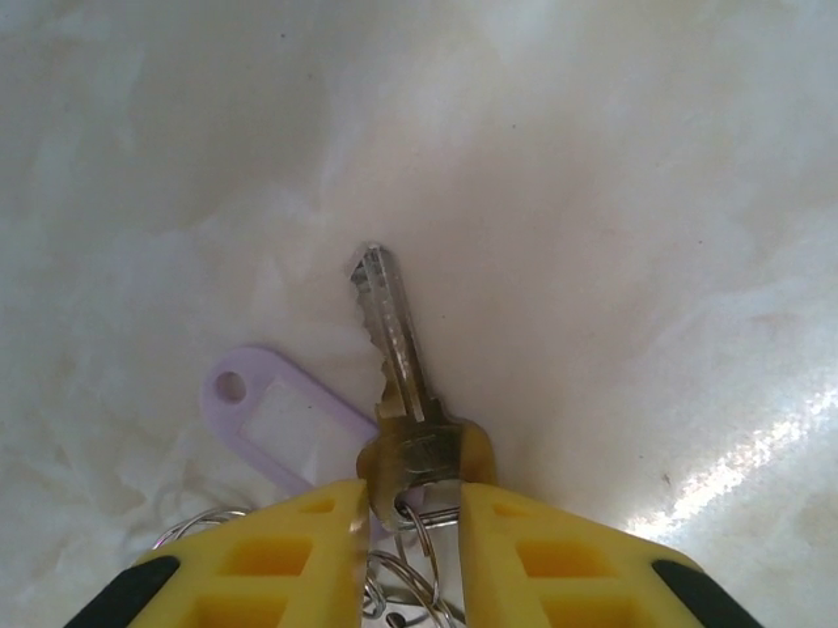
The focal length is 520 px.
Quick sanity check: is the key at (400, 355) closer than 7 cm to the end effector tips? yes
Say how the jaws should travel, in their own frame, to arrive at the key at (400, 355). left by 0.3 cm, up by 2.6 cm, forward by 1.0 cm
